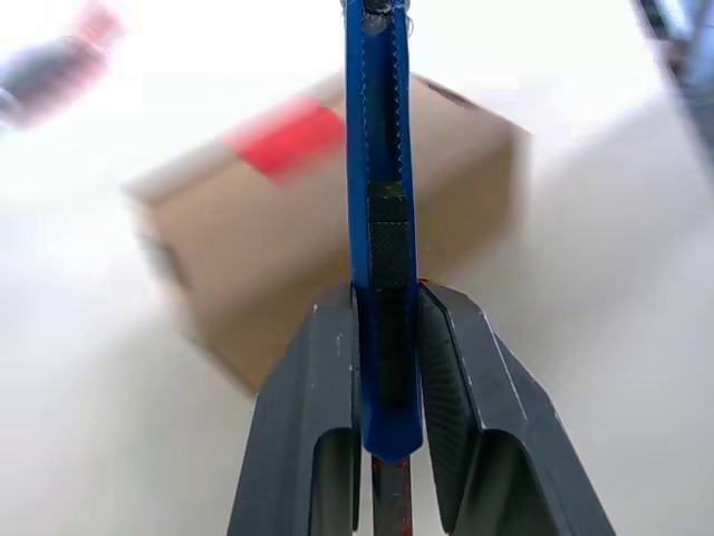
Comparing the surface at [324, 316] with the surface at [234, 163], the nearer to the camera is the surface at [324, 316].
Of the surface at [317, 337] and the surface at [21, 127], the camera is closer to the surface at [317, 337].
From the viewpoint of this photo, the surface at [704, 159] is 9 in away.
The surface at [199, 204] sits 8 in from the camera.
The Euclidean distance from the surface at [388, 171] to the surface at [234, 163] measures 6 in.
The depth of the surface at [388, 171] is 4 in.
